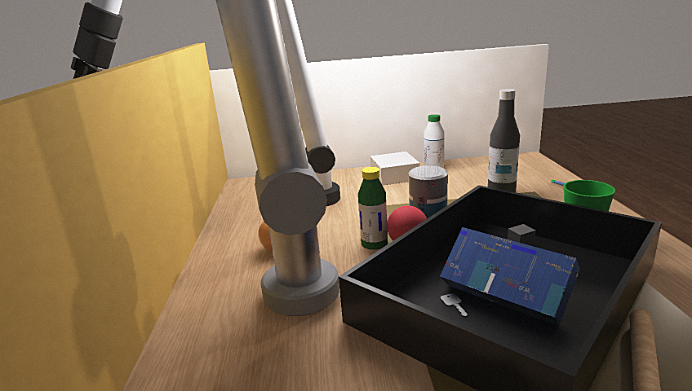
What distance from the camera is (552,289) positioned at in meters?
0.602

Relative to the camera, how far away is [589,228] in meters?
0.773

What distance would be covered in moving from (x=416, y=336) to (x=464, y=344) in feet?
0.217

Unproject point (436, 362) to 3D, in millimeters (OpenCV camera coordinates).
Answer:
(107, 200, 554)

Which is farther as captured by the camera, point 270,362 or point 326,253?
point 326,253

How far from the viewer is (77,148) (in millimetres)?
511

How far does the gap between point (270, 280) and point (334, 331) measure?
5.21 inches

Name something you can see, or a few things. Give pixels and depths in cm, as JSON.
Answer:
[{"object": "bottle", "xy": [372, 210], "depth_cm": 81.2}, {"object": "box", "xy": [512, 274], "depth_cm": 63.7}, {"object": "can", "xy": [428, 189], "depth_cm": 86.0}]

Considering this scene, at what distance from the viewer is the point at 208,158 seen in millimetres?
1080

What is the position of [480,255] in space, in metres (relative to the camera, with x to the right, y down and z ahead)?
(0.194, 0.087, 0.674)

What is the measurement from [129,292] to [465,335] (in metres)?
0.424

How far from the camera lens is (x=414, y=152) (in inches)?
50.80

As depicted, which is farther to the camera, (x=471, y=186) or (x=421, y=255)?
(x=471, y=186)

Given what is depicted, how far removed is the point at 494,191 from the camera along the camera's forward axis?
869 mm

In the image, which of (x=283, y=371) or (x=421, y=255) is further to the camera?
(x=421, y=255)

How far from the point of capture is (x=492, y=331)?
1.996ft

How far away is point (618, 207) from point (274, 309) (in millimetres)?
715

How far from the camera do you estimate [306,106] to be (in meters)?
0.966
